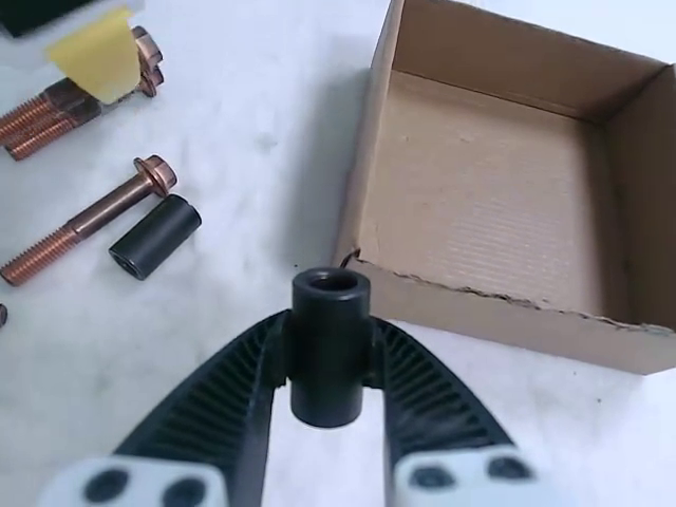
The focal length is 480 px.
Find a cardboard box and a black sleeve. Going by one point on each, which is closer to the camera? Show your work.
Cardboard box: at (507, 318), depth: about 18.7 cm
Black sleeve: at (330, 360), depth: about 12.1 cm
Compare the depths: 12.1 < 18.7
Answer: black sleeve
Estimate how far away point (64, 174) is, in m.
0.214
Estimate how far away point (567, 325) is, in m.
0.184
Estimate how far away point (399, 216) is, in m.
0.235
